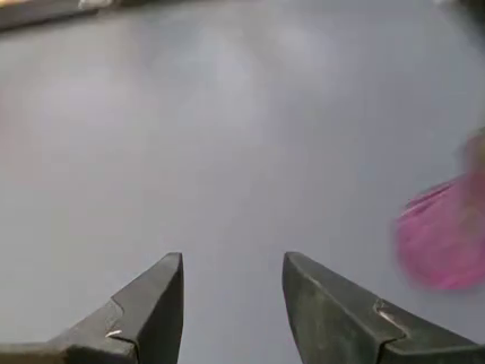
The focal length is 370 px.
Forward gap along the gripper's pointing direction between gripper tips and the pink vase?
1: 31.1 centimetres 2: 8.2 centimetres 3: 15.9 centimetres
2: 8.2 centimetres
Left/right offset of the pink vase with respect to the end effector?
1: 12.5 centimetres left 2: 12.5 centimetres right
2: 12.5 centimetres right
